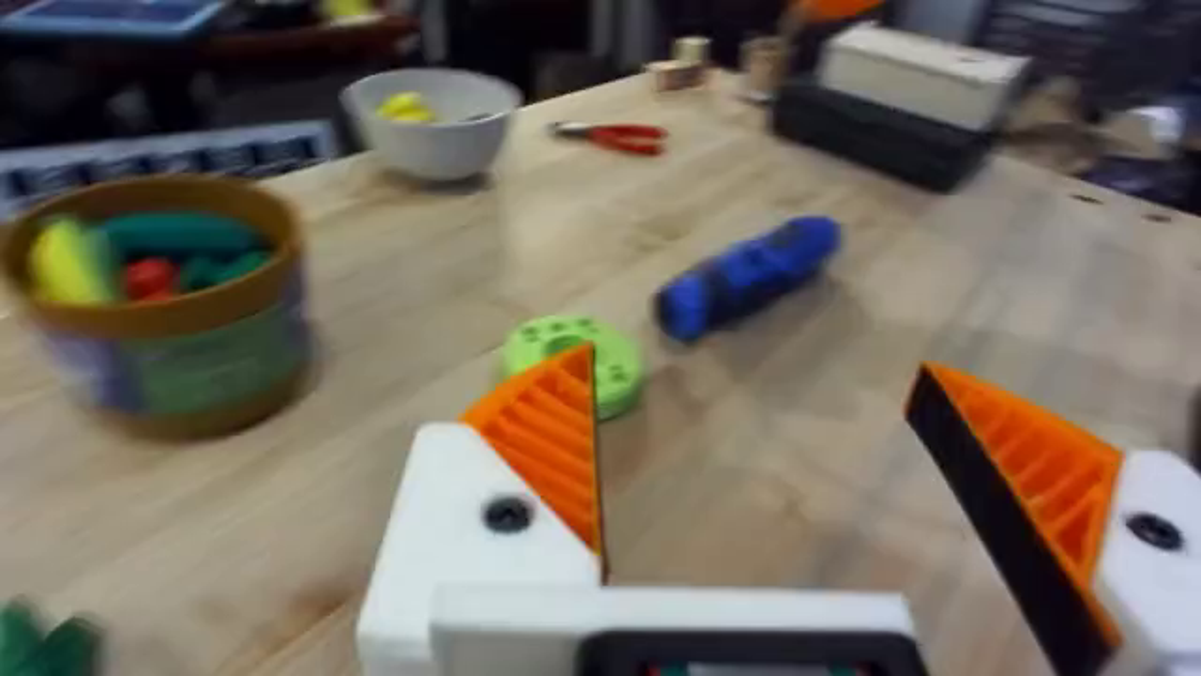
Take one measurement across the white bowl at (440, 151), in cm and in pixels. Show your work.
Real size ≈ 13.0 cm
Opposite edges: (357, 123), (507, 123)
Size in pixels = 507 - 357 = 150 px
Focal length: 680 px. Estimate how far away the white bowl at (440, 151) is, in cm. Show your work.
Distance from the camera = focal length × real size / size in pixels = 680 × 13.0 / 150 = 58.9 cm
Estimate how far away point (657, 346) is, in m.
0.48
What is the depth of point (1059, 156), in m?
1.00
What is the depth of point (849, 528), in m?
0.37
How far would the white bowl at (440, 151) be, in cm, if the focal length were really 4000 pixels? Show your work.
Distance from the camera = focal length × real size / size in pixels = 4000 × 13.0 / 150 = 346.7 cm
